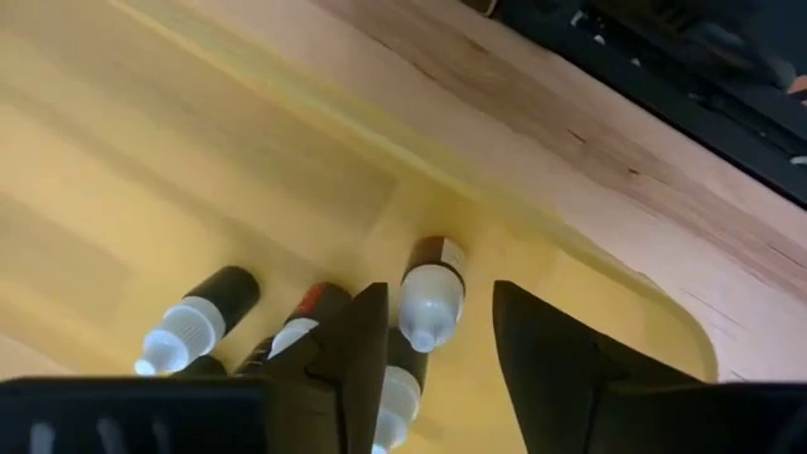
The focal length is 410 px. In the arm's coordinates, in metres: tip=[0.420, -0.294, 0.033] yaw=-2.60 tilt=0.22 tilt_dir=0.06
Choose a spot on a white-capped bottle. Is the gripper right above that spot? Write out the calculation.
White-capped bottle: at (433, 285)
Going straight down, the gripper lands at: (444, 301)
Offset right in the image ~ -0.004 m
Offset up in the image ~ 0.003 m
Image right, in the arm's axes = (cos(yaw), sin(yaw)) = (cos(-2.60), sin(-2.60)) = (-0.857, -0.516)
Image up, in the arm's axes = (-sin(yaw), cos(yaw)) = (0.516, -0.857)
Move = offset right * image right + offset up * image up = -0.004 * (-0.857, -0.516) + 0.003 * (0.516, -0.857) = (0.005, -0.001) m
Target = tip + move = (0.420, -0.294) + (0.005, -0.001) = (0.425, -0.295) m
Length of the move = sqrt(0.005**2 + (-0.001)**2) = 0.005 m
Lined up (within 0.02 m)? 0.005 < 0.02, so yes
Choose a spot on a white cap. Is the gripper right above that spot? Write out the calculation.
White cap: at (189, 333)
Going straight down, the gripper lands at: (444, 301)
Offset right in the image ~ -0.074 m
Offset up in the image ~ -0.012 m
Image right, in the arm's axes = (cos(yaw), sin(yaw)) = (cos(-2.60), sin(-2.60)) = (-0.857, -0.516)
Image up, in the arm's axes = (-sin(yaw), cos(yaw)) = (0.516, -0.857)
Move = offset right * image right + offset up * image up = -0.074 * (-0.857, -0.516) + (-0.012) * (0.516, -0.857) = (0.057, 0.048) m
Target = tip + move = (0.420, -0.294) + (0.057, 0.048) = (0.477, -0.246) m
Length of the move = sqrt(0.057**2 + 0.048**2) = 0.075 m
Lined up (within 0.02 m)? 0.075 >= 0.02, so no
